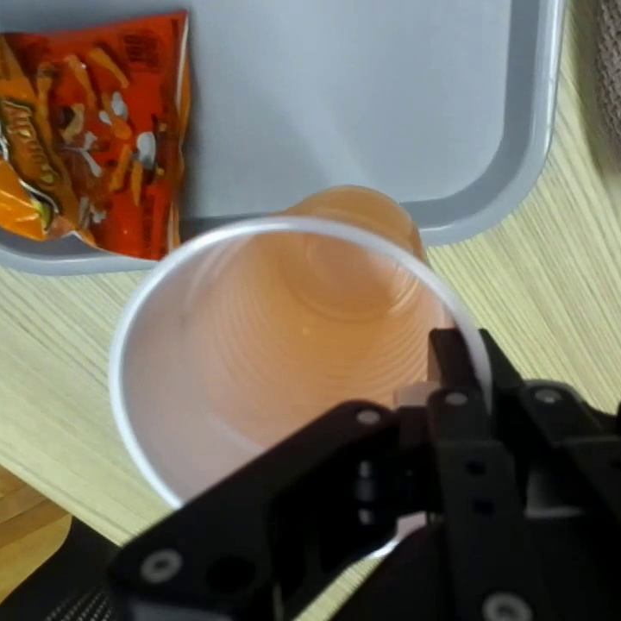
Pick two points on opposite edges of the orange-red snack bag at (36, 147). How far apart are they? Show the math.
Actual size ≈ 8.0 cm
Edge pixels: (26, 34), (45, 239)
Size in pixels = √((45 − 26)² + (239 − 34)²) = 206 px
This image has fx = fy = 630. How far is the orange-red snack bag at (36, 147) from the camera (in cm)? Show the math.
Distance from the camera = focal length × actual size ÷ size in pixels = 630 × 8.0 ÷ 206 = 24.5 cm
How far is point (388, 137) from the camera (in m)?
0.316
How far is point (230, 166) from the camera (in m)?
0.319
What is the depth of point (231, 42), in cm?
29.0
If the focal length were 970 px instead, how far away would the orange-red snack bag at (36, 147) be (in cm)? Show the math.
Distance from the camera = focal length × actual size ÷ size in pixels = 970 × 8.0 ÷ 206 = 37.7 cm
